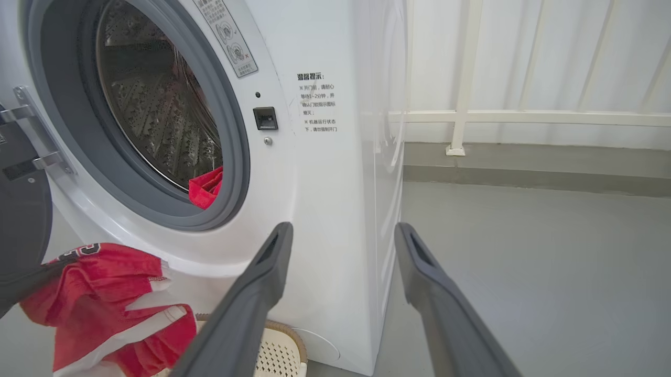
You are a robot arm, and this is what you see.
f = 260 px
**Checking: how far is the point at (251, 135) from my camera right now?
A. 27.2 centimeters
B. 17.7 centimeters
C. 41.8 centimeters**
A. 27.2 centimeters

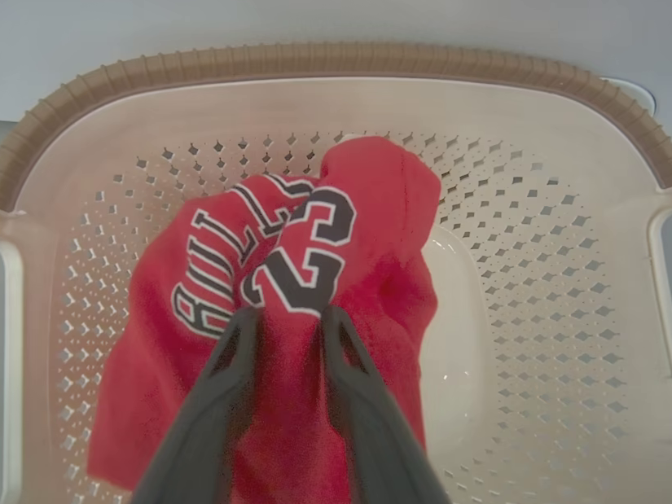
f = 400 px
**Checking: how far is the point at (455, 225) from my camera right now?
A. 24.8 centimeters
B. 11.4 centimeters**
A. 24.8 centimeters

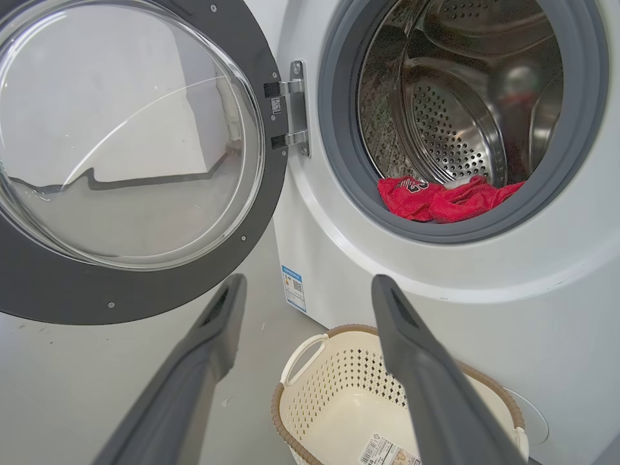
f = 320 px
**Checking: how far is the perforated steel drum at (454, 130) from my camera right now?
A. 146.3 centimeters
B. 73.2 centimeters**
B. 73.2 centimeters

